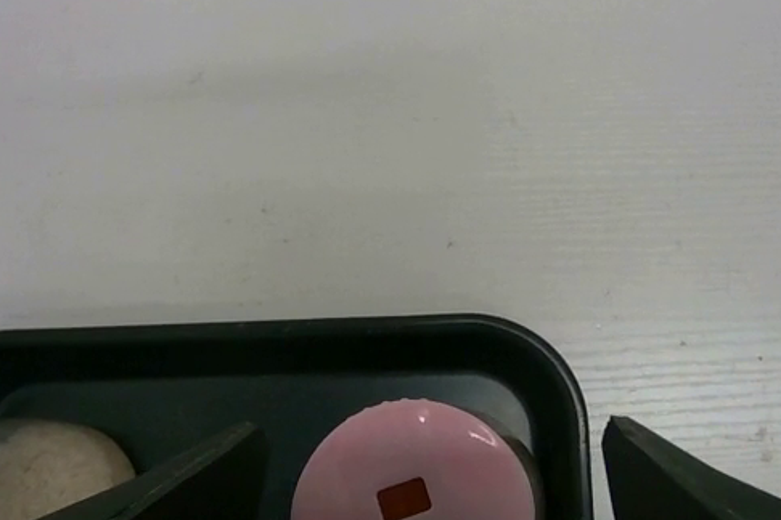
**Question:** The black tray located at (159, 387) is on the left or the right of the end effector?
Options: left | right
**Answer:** left

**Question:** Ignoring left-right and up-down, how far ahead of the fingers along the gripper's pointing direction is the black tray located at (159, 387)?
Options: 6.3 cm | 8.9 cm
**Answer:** 6.3 cm

